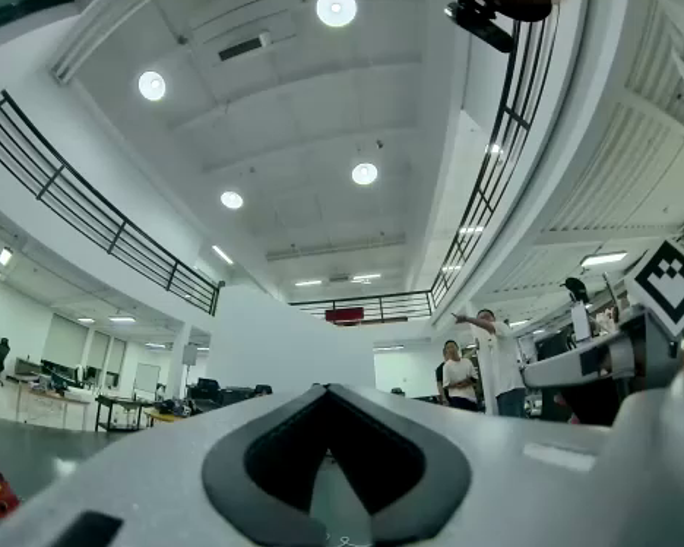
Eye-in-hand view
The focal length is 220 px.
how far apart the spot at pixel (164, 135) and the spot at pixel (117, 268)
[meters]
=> 3.3
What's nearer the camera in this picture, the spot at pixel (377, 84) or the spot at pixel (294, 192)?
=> spot at pixel (377, 84)
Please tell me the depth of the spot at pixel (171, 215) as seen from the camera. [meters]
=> 4.2
